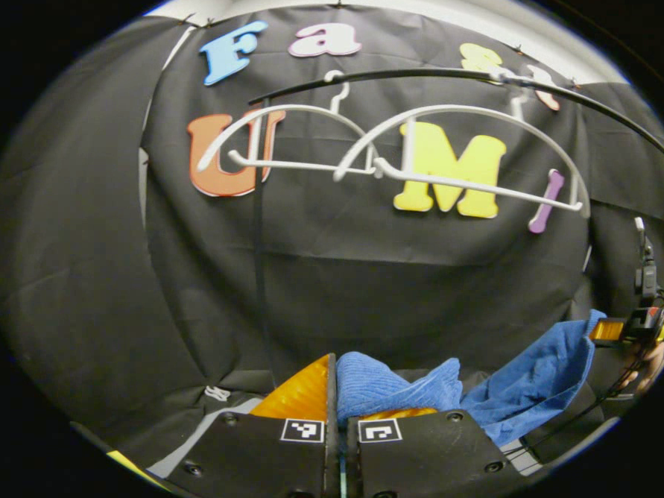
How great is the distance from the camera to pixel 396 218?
24.27 inches

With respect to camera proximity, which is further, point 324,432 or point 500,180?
point 500,180

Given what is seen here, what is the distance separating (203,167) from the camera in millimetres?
164

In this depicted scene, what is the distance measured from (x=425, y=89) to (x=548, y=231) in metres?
0.67

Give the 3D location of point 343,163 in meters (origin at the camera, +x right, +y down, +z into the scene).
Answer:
(0.008, -0.071, 0.164)

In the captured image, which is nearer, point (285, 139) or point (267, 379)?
point (285, 139)

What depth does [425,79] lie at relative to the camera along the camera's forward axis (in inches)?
19.17

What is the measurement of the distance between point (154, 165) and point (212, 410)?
3.805 feet

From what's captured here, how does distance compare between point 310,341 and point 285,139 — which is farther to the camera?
point 310,341

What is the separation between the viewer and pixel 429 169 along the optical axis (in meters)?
0.57

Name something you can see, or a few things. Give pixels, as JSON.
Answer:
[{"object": "black rail", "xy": [448, 72]}, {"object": "blue ribbed garment", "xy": [390, 386]}]

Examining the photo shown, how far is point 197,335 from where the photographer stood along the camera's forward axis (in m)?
0.77

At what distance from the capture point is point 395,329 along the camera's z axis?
2.366 ft

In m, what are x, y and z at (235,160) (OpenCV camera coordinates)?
(-0.088, -0.091, 0.190)

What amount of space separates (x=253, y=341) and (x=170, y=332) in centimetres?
32.3

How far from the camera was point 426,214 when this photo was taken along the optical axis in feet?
2.00

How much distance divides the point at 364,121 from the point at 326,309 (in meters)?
0.62

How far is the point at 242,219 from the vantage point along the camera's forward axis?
619 mm
